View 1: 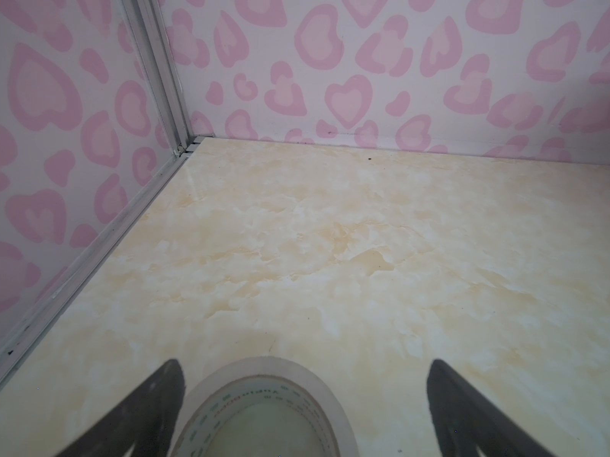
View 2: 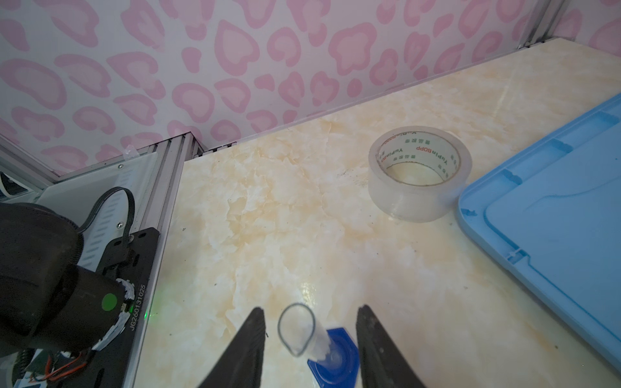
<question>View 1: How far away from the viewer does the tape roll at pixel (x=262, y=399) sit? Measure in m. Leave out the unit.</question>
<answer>0.16</answer>
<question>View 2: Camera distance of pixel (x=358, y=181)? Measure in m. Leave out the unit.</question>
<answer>0.28</answer>
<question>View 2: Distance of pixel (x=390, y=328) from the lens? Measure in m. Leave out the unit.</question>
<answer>0.18</answer>
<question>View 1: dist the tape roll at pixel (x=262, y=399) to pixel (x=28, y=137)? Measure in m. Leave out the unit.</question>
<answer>0.32</answer>
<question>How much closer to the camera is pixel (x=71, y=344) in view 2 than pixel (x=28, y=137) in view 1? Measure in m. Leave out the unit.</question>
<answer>0.06</answer>
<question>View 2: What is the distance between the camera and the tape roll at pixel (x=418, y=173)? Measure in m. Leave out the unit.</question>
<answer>0.27</answer>
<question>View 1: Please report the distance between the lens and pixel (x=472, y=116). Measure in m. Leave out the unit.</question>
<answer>0.40</answer>
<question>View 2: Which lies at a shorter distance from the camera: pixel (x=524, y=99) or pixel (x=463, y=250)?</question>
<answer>pixel (x=463, y=250)</answer>
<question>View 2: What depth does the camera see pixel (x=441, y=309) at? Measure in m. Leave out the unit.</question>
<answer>0.18</answer>
